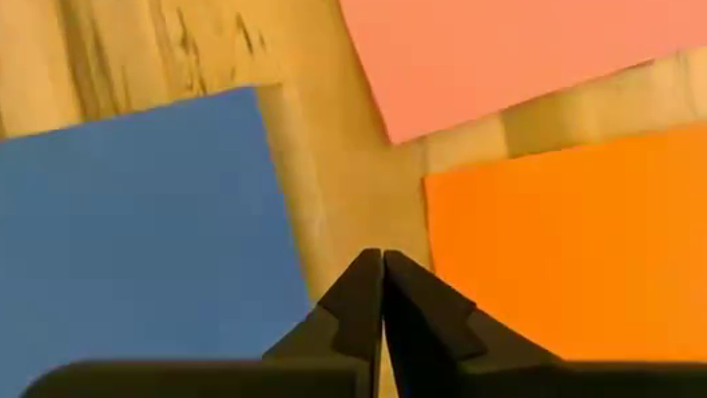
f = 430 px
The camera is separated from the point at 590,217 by 0.203 meters.
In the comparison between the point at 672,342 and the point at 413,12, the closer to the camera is the point at 413,12.
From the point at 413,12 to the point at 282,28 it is 0.055 meters.
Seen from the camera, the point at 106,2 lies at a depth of 0.154 meters.
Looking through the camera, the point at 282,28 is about 0.169 meters away.
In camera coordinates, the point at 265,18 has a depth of 0.167 meters.
